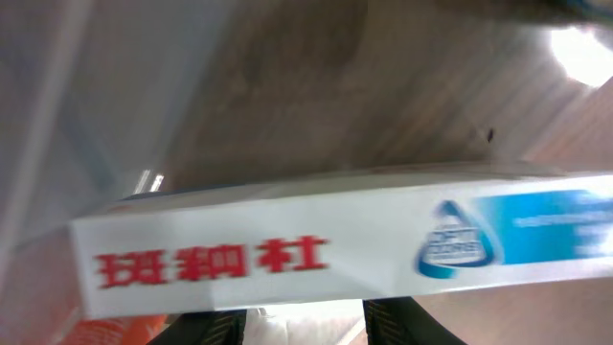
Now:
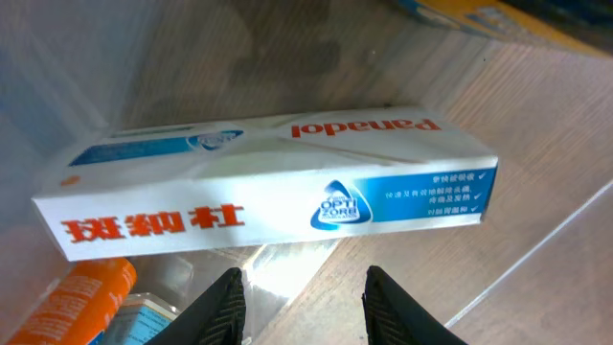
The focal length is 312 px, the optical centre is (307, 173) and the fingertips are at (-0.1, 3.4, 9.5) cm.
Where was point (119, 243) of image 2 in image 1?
[160, 292]
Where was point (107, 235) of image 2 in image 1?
[148, 278]
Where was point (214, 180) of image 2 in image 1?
[294, 200]
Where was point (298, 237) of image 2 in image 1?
[398, 289]
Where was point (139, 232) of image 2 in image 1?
[189, 275]
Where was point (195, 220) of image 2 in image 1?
[264, 259]
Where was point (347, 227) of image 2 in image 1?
[467, 273]
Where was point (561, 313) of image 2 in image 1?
out of view
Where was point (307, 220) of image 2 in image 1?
[410, 262]
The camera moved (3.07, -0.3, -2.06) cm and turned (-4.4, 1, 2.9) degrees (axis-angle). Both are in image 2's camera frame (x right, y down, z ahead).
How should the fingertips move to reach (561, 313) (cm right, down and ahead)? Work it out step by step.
Same point in image 1: out of view, so can't triangulate
Depth by eye: about 20.7 cm
Right of the camera: about 17.1 cm
Down from the camera: about 9.5 cm
Offset = (right, down, depth) - fingertips = (17.1, 9.5, 20.7) - (-0.1, 3.4, 9.5) = (17.2, 6.1, 11.2) cm
Would closing now pinch that exact spot? no
